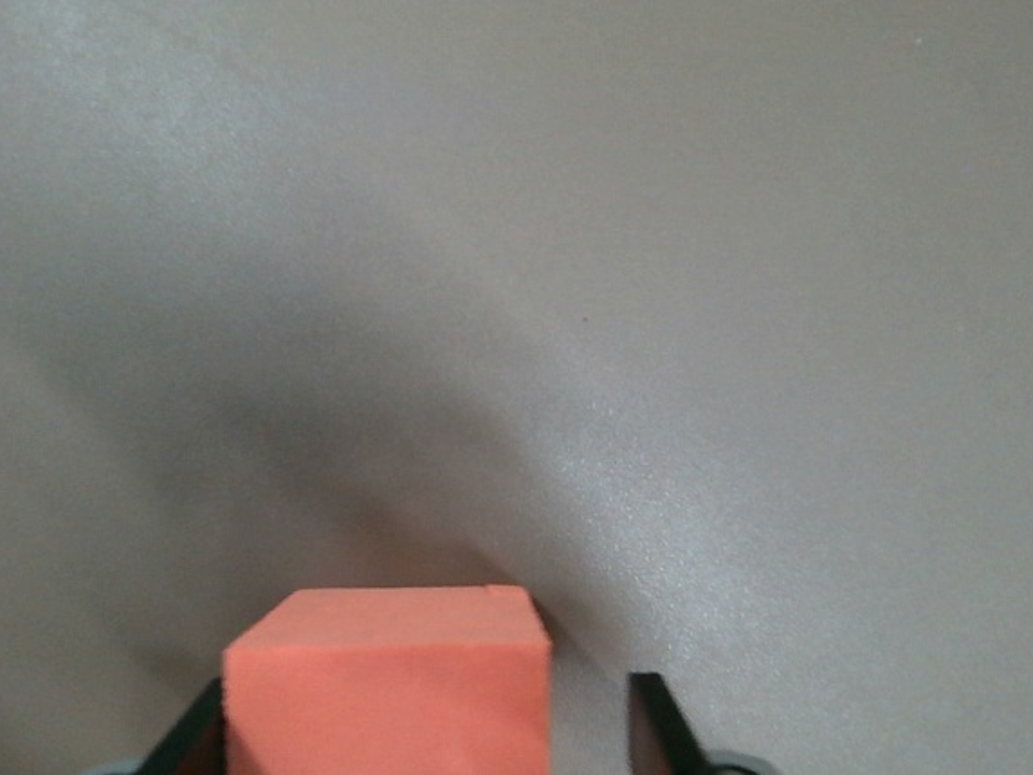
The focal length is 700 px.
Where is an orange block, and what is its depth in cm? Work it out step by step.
Location: (386, 711)
Edges: (228, 728), (549, 725)
Size in pixels = √((549 − 228)² + (728 − 725)²) = 321 px
True size ≈ 6.0 cm
Depth = focal length × true size ÷ size in pixels = 700 × 6.0 ÷ 321 = 13.1 cm
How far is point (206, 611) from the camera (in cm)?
18.8
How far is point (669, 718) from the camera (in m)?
0.13
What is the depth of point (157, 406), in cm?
18.9
